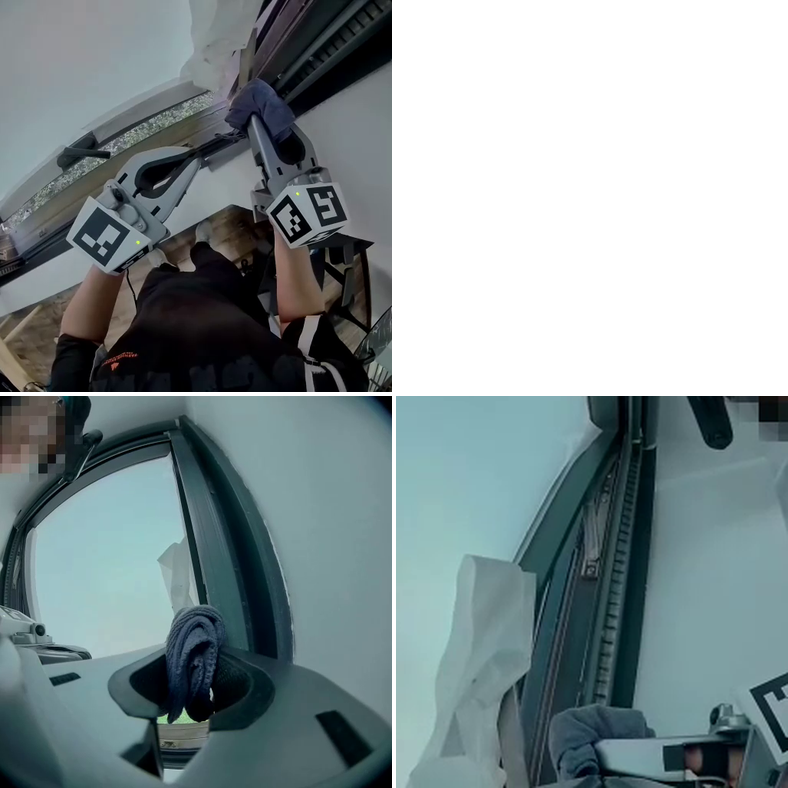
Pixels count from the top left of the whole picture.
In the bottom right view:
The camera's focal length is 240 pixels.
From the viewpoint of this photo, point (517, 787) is 21 centimetres away.
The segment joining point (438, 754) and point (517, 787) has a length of 10 centimetres.
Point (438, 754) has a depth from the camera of 17 centimetres.
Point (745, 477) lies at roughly 46 centimetres from the camera.
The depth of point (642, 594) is 36 centimetres.
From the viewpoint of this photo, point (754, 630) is 31 centimetres away.
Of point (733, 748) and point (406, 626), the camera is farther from point (406, 626).
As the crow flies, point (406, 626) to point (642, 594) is 30 centimetres.
